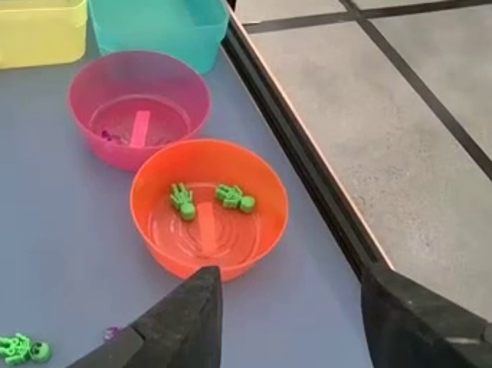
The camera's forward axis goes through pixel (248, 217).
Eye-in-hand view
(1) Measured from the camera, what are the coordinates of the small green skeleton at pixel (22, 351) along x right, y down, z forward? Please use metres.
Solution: [-0.145, 0.090, 0.300]
